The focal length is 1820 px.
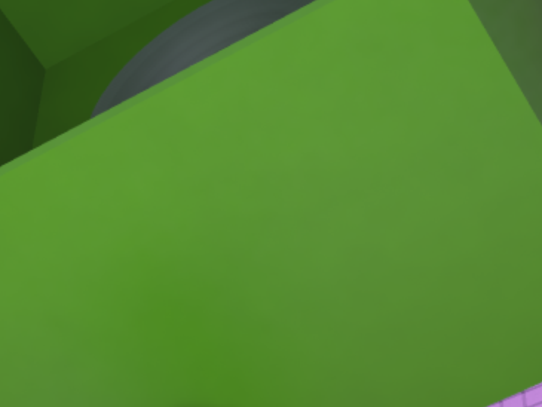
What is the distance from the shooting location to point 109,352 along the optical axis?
826mm

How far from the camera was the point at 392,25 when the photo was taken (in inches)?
28.97

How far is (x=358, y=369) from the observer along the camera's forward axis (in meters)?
0.833

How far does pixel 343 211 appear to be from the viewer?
785 mm

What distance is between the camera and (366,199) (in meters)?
0.782

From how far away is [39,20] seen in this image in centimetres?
139.4

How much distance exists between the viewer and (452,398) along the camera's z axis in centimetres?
84.4
